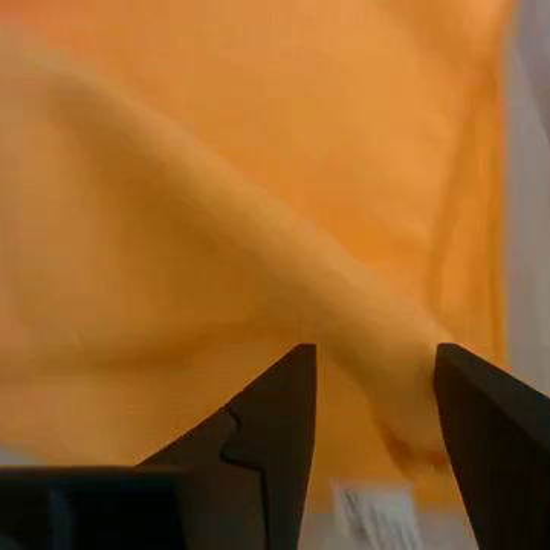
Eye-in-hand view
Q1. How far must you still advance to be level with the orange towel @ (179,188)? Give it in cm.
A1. 4 cm

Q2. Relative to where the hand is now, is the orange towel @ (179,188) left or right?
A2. Left

